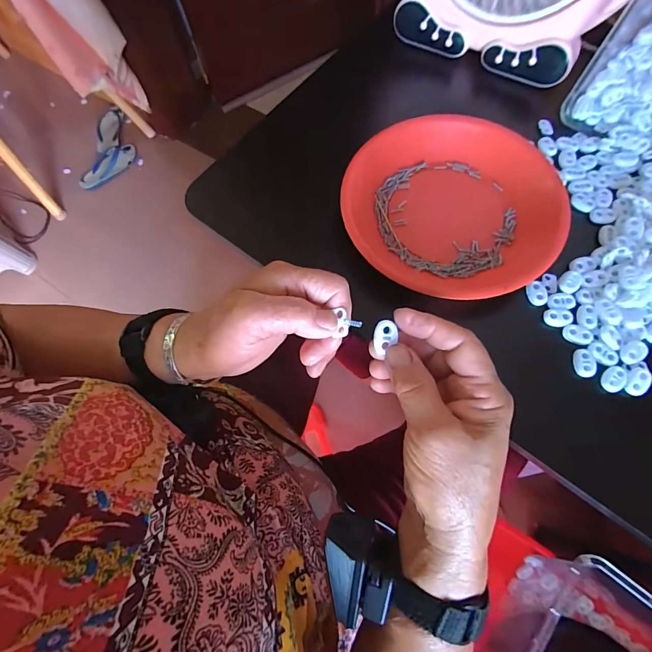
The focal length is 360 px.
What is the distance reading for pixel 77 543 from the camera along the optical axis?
0.531 ft

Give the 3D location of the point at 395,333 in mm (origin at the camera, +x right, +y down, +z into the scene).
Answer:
(45, 5, 232)

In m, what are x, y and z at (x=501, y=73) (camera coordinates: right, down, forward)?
(0.193, -0.278, 0.397)

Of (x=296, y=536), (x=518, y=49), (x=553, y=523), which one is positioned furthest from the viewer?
(x=553, y=523)

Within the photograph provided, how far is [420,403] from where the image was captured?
0.203 m

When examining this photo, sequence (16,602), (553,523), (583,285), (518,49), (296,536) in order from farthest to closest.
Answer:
(553,523)
(518,49)
(583,285)
(296,536)
(16,602)

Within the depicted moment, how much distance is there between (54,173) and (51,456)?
1.875 metres

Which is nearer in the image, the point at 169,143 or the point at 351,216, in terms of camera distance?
the point at 351,216

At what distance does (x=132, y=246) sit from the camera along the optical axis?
157.6cm

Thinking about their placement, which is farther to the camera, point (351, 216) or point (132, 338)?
point (351, 216)

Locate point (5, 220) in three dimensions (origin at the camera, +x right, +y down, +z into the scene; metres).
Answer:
(-1.119, -0.367, 1.262)

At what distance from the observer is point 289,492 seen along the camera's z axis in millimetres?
292

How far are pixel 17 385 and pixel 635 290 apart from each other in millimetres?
454

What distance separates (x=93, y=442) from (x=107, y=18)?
3.959 feet

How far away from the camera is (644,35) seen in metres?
0.350

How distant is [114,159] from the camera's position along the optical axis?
4.418 feet

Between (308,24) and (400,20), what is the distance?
1171 millimetres

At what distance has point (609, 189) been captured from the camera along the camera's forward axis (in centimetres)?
34.5

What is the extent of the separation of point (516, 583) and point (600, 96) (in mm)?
575

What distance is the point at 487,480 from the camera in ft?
0.631

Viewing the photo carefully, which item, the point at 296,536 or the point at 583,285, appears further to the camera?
the point at 583,285

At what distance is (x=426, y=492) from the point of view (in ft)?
0.648

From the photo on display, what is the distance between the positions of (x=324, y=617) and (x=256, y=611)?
105 millimetres
